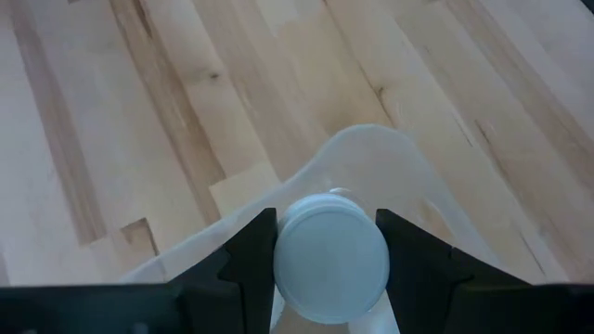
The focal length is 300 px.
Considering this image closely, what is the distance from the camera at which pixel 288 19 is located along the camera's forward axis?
0.230m

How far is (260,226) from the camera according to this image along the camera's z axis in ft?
0.292

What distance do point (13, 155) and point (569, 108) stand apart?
0.388 m

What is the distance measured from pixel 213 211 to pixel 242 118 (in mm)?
66

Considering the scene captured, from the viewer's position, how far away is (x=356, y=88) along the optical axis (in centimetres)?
21.5

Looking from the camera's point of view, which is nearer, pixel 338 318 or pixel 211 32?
pixel 338 318

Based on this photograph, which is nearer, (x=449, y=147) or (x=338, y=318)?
(x=338, y=318)

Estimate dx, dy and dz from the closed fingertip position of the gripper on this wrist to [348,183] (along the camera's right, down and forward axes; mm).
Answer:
(22, -11, 88)

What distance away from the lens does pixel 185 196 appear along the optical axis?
195 millimetres

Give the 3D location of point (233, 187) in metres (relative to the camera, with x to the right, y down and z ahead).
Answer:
(-0.043, 0.011, 0.197)

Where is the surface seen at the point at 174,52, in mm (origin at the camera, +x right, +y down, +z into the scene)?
(-93, -88, 223)

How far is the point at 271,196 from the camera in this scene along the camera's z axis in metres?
0.195

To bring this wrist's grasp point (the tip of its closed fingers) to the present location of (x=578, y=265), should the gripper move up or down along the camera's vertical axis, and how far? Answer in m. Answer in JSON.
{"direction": "down", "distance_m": 0.040}

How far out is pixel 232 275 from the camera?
0.062 m

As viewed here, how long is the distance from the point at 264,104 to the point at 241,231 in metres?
0.142

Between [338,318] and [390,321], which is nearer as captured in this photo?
[338,318]

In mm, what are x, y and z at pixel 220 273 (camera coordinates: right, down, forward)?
(-16, 21, 62)

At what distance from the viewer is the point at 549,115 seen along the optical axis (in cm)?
21.0

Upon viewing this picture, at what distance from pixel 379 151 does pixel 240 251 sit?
151 millimetres

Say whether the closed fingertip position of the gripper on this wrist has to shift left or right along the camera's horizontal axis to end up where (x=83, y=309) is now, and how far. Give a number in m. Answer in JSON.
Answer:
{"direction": "left", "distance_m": 0.036}

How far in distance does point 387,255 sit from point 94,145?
0.680ft

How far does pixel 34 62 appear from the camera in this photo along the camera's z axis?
22.1 centimetres

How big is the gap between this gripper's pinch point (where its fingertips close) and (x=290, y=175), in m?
0.092

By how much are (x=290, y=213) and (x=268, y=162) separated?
11.0 cm

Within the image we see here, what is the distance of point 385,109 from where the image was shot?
211 mm
